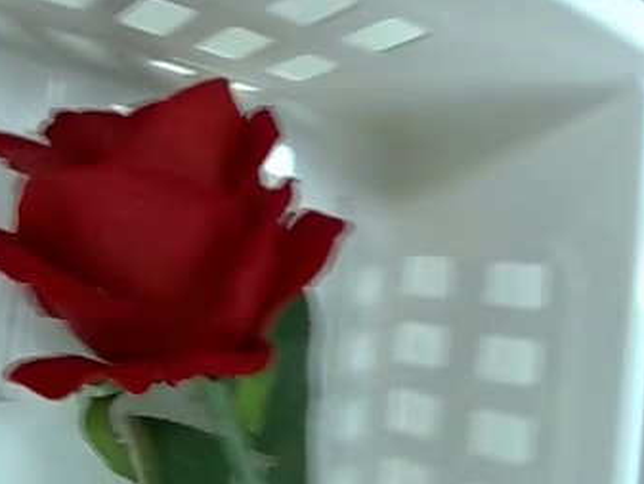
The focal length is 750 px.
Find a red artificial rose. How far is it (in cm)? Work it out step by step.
Pixel: (169, 240)
Endpoints: (127, 115), (182, 379)
Size in the image = √((182 - 127)² + (379 - 115)²) = 270 px
Actual size ≈ 6.0 cm
Depth = focal length · actual size / size in the image = 750 · 6.0 / 270 = 16.7 cm
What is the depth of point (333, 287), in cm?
28.2
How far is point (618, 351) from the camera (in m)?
0.224
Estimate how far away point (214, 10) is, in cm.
20.0
